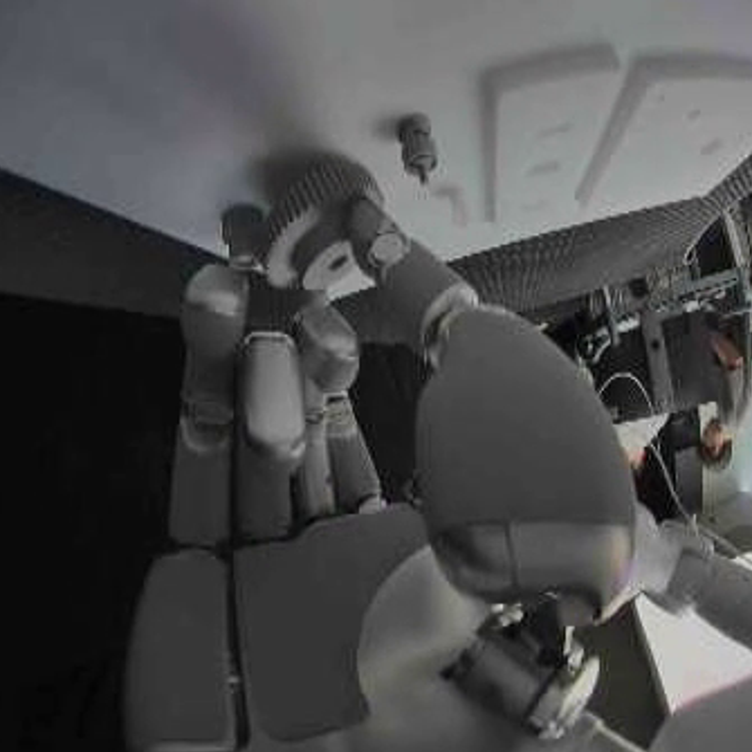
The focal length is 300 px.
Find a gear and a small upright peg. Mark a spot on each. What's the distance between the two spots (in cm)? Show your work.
Gear: at (317, 221), depth: about 12.3 cm
Small upright peg: at (414, 142), depth: about 10.4 cm
Gap across the image: about 4.4 cm
Depth gap = 12.3 - 10.4 = 1.9 cm
Straight-line distance = sqrt(gap across the image^2 + depth gap^2) = sqrt(4.4^2 + 1.9^2) = 4.8 cm
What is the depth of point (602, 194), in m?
0.175
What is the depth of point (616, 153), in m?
0.125
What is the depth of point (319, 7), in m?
0.061
